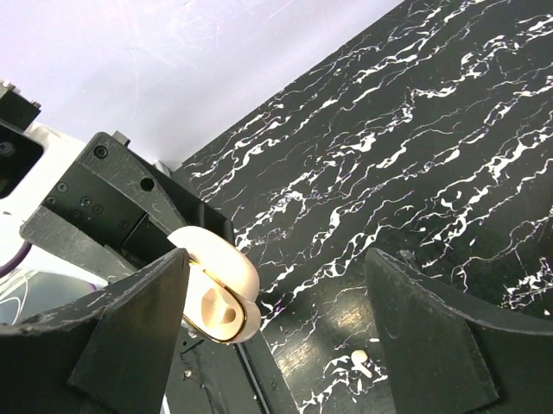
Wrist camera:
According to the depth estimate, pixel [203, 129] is 71.1 cm from the camera.
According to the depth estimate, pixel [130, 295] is 9.1 cm from the camera.
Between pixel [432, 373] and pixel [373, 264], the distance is 5.5 cm.
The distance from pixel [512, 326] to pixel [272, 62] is 70.0 cm.
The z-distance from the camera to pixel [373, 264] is 13.5 cm.
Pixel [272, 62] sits 68.1 cm from the camera.
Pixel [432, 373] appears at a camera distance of 8.3 cm.
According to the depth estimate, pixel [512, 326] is 6.2 cm from the camera.
